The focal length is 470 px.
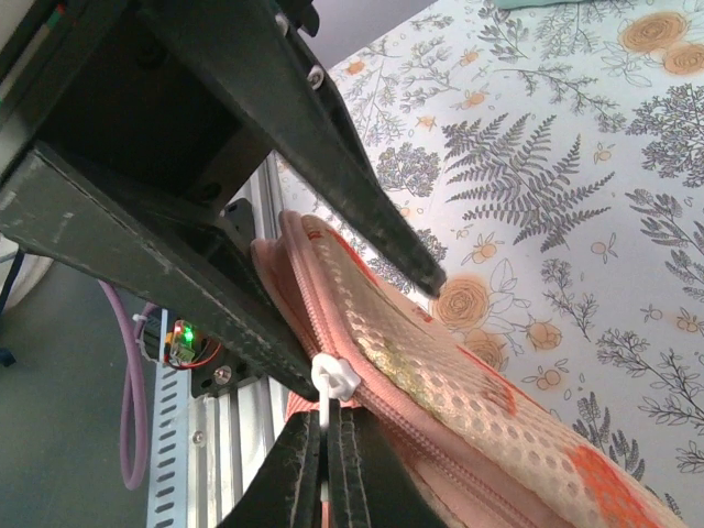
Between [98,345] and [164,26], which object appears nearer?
[164,26]

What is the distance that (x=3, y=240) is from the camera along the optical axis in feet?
1.96

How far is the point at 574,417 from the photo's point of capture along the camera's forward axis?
0.26m

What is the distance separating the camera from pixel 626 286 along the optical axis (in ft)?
0.92

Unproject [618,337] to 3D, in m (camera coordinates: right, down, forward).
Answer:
(0.147, 0.041, 0.269)

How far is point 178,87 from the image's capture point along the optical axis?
112 millimetres

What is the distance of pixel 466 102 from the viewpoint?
416mm

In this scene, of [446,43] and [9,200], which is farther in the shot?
[446,43]

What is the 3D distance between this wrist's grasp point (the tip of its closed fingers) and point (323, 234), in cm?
5.2

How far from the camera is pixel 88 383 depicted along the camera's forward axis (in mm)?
453

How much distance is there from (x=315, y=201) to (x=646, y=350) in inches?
11.26

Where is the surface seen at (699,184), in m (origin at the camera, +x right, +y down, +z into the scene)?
(0.206, -0.047, 0.292)

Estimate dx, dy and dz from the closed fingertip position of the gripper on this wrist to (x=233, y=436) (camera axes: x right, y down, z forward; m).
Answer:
(-0.085, 0.094, 0.253)

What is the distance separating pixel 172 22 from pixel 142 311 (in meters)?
0.44

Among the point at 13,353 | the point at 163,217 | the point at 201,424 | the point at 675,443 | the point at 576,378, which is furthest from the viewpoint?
the point at 13,353

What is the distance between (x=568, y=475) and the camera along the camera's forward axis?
3.29 inches

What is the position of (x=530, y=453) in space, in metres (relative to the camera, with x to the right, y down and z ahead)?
(0.031, 0.033, 0.084)

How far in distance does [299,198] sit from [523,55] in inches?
9.14

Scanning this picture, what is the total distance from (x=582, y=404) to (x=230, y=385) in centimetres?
24.3

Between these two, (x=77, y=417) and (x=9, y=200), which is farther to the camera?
(x=77, y=417)

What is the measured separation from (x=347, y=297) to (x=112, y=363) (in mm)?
429

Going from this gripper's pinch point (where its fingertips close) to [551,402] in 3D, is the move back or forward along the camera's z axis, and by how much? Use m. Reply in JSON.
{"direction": "forward", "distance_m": 0.173}

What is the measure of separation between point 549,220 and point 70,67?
0.30 metres

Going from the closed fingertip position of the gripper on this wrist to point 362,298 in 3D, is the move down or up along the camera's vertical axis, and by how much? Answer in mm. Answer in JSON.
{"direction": "up", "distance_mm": 27}

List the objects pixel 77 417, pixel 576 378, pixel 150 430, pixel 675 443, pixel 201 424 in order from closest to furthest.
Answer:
pixel 675 443, pixel 576 378, pixel 201 424, pixel 150 430, pixel 77 417

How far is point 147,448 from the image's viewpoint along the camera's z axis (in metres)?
0.38

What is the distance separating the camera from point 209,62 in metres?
0.09
